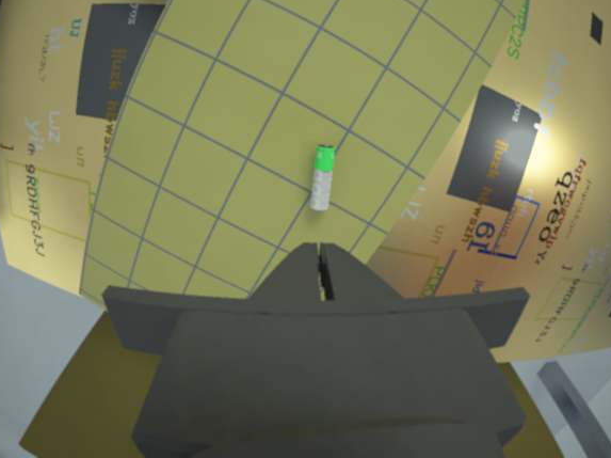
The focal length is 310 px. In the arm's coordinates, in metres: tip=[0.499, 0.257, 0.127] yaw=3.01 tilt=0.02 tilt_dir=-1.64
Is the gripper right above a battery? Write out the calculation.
Battery: pixel (322, 176)
Spot straight below the gripper: (308, 171)
Error right in the image ≈ 0.010 m
Error up in the image ≈ -0.001 m
Image right, in the arm's axes = (cos(yaw), sin(yaw)) = (cos(3.01), sin(3.01)) = (-0.991, 0.131)
Image up, in the arm's axes = (-sin(yaw), cos(yaw)) = (-0.131, -0.991)
Move = error right · image right + error up · image up = 0.010 · (-0.991, 0.131) + (-0.001) · (-0.131, -0.991) = (-0.010, 0.002) m
Goal = tip + move = (0.499, 0.257) + (-0.010, 0.002) = (0.489, 0.259) m
Distance to move = √((-0.010)² + 0.002²) = 0.010 m
Lined up (within 0.02 m)? 0.010 < 0.02, so yes
